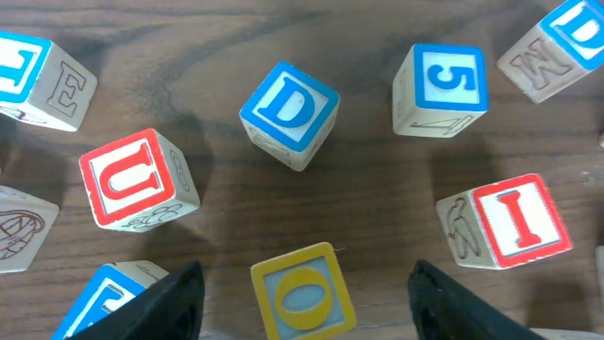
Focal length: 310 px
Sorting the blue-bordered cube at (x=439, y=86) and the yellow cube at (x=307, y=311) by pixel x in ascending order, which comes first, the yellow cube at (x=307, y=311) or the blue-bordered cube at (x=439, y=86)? the yellow cube
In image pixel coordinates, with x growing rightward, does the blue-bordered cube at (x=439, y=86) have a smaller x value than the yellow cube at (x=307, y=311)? no
